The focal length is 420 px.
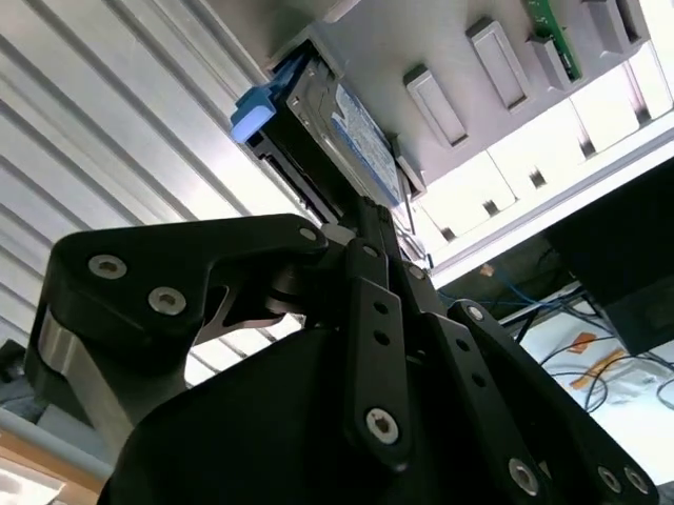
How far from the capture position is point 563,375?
1428 mm

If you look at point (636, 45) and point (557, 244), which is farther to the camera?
point (557, 244)

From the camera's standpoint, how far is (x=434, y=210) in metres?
0.334

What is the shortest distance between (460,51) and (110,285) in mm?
262

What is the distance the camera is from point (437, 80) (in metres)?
0.273

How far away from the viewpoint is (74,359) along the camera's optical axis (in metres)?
0.075

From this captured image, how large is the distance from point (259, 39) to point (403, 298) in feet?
0.736

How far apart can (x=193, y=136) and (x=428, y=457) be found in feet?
0.959

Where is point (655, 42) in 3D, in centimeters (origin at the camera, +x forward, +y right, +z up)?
(26.4, 20.5, 13.3)

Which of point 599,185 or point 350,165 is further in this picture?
point 599,185

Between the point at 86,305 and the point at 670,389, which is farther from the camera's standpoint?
the point at 670,389

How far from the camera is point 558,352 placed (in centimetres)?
136.7

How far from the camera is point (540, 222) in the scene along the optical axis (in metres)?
0.336

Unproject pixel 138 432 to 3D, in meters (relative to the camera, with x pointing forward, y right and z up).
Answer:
(0.057, -0.027, -0.025)

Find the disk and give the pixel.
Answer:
[352,132]

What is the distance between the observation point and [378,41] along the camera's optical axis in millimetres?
263

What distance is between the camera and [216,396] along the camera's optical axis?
0.065 meters

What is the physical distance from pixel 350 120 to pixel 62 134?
0.232 meters
